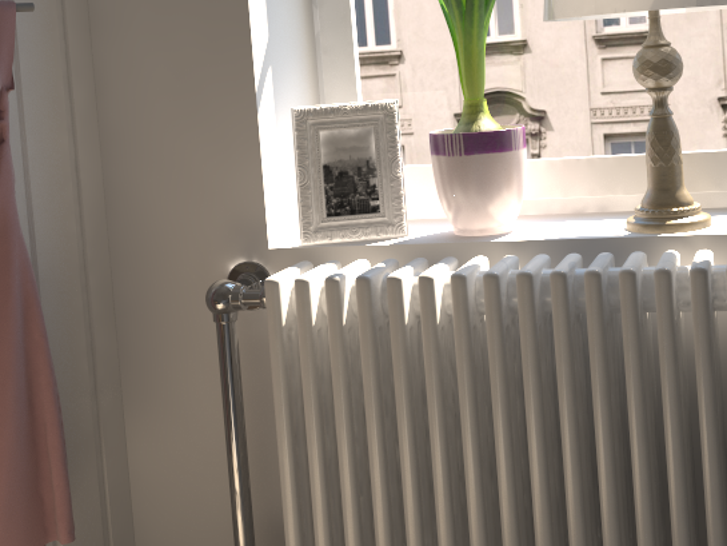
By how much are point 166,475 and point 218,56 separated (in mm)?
710

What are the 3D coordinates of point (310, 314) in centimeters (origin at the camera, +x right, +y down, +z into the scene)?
(-8, 6, 176)

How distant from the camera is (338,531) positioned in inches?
72.9

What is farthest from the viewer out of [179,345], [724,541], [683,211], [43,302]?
[179,345]

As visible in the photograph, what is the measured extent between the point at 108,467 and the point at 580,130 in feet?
3.16

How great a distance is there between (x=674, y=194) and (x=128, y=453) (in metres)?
1.02

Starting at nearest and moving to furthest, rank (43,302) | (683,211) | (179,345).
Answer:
(683,211) < (43,302) < (179,345)

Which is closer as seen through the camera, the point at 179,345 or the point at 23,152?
the point at 23,152

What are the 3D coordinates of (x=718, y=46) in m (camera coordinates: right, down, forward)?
(0.58, -0.37, 1.87)

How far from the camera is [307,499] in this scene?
1862 mm

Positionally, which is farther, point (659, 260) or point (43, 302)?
point (43, 302)

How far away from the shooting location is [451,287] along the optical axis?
65.9 inches

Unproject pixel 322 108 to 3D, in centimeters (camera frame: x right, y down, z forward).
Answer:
(-7, -27, 192)

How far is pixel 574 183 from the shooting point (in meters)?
1.99

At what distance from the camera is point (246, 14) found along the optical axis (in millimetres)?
1873

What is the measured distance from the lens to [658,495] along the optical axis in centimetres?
171

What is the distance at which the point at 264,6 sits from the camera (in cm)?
192

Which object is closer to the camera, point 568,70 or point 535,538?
point 535,538

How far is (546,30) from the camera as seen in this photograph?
1962mm

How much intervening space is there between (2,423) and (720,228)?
3.53 feet

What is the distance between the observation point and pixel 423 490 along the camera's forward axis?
1.79 metres

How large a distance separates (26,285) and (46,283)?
10 centimetres

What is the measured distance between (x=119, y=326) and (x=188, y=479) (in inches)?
11.0
